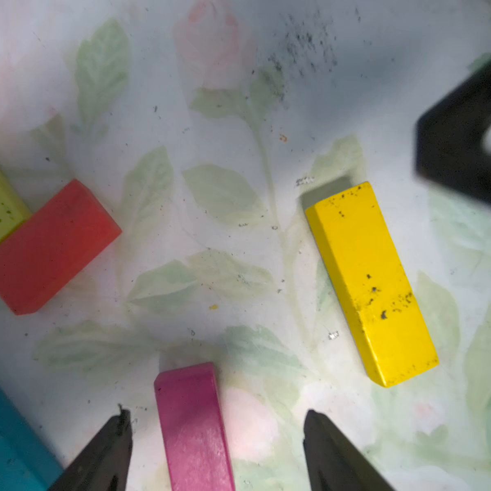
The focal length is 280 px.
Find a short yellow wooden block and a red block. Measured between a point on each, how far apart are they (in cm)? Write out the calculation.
Short yellow wooden block: pixel (363, 264), depth ≈ 12.8 cm
Red block: pixel (28, 268), depth ≈ 12.3 cm
Difference across the image ≈ 15.2 cm
Depth difference = 12.8 - 12.3 = 0.5 cm
Total distance = sqrt(difference across the image^2 + depth difference^2) = sqrt(15.2^2 + 0.5^2) = 15.2 cm
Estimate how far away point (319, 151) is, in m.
0.14
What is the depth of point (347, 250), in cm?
12.8
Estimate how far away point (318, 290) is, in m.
0.14
